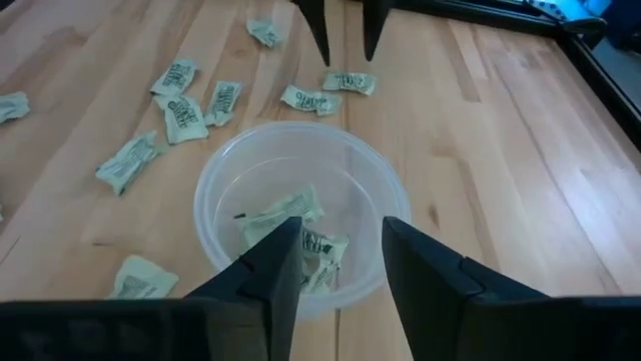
one word, left or right: which side of the pale green packet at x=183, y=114 is the container at x=285, y=155 on in the picture?
right
Relative to the container at x=285, y=155, is the pale green packet farther from or closer to the camera?
farther
